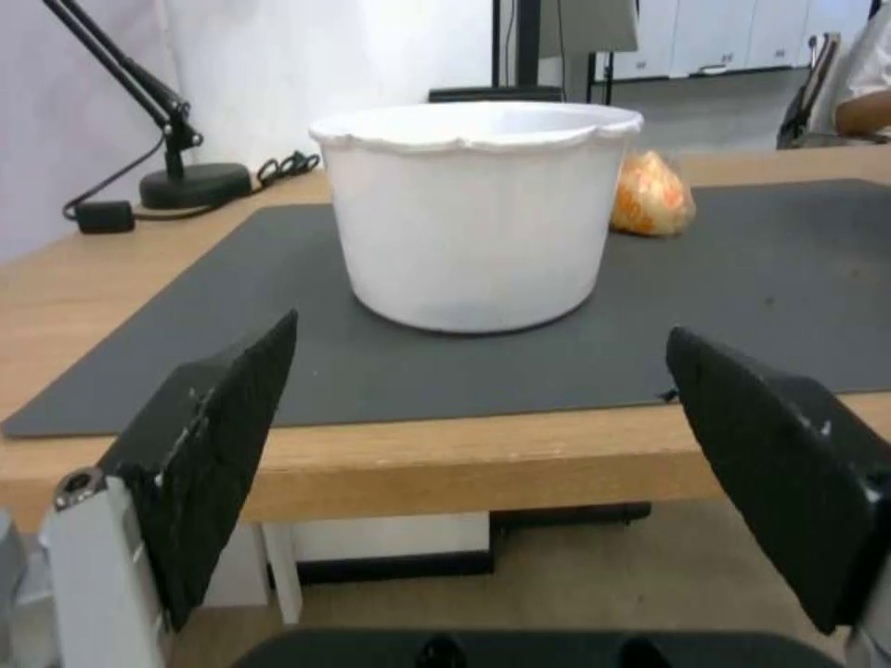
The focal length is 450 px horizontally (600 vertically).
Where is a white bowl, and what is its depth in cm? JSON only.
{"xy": [474, 205], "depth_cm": 25.6}
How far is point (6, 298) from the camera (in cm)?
38.9
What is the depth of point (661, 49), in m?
2.640
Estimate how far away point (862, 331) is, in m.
0.271
